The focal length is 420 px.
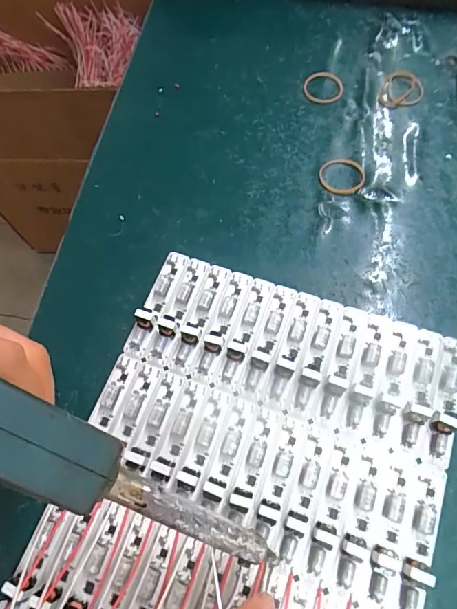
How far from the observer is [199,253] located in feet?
0.939

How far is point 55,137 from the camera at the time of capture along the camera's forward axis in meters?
0.743

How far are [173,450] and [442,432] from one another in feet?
0.481

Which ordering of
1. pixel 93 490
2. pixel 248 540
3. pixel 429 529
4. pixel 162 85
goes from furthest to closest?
pixel 162 85 > pixel 429 529 > pixel 248 540 > pixel 93 490

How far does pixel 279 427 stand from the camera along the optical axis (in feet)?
0.783

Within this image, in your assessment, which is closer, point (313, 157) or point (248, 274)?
point (248, 274)

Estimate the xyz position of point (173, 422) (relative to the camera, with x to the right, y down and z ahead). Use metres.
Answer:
(-0.031, 0.067, 0.241)

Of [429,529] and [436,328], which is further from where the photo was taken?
[436,328]

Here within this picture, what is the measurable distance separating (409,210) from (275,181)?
9.5 cm

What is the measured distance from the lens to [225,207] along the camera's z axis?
30.2cm

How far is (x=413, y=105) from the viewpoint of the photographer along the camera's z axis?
0.323 meters

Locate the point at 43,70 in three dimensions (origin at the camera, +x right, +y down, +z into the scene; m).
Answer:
(-0.405, -0.514, 0.926)

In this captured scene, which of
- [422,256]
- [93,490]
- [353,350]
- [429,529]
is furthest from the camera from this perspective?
[422,256]

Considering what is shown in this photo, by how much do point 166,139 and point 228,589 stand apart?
30.2 centimetres

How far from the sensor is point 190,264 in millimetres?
283

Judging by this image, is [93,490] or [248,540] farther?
[248,540]

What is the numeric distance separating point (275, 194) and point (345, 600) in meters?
0.244

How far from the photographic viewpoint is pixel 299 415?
0.240 m

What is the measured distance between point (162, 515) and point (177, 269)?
15.8cm

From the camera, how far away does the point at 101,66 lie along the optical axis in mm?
857

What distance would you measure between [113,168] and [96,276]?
92 millimetres

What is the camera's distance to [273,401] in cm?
24.4

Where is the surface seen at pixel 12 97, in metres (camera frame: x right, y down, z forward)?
(-0.342, -0.328, 0.667)
